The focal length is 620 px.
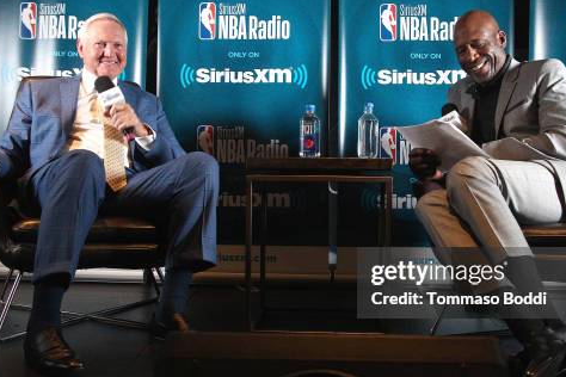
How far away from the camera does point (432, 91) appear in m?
3.20

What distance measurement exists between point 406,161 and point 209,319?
1385 millimetres

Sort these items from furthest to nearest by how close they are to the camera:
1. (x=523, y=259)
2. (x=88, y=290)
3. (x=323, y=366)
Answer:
1. (x=88, y=290)
2. (x=523, y=259)
3. (x=323, y=366)

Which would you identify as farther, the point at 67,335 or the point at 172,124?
the point at 172,124

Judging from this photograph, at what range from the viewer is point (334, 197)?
3.19 metres

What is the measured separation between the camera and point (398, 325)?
2.51 m

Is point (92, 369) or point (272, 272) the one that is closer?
point (92, 369)

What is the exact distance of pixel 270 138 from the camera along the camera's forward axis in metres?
3.24

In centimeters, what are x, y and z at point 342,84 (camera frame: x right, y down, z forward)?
(31, -54, 322)

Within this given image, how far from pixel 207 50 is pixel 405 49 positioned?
3.35ft

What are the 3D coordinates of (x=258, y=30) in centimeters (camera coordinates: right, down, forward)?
(-13, -82, 325)

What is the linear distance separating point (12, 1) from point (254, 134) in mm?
1451

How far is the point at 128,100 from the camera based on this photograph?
2414 millimetres

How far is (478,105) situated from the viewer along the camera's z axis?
244 cm

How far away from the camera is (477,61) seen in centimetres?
233

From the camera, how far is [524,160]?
2.09 meters

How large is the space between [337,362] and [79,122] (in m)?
1.75

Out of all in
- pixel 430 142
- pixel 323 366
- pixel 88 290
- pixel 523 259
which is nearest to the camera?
pixel 323 366

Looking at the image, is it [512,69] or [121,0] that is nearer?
[512,69]

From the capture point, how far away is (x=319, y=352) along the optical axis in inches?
35.4

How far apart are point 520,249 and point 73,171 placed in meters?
1.32

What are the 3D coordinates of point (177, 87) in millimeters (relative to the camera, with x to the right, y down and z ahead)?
(-551, -525, 3264)

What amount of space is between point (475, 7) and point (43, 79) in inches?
82.7
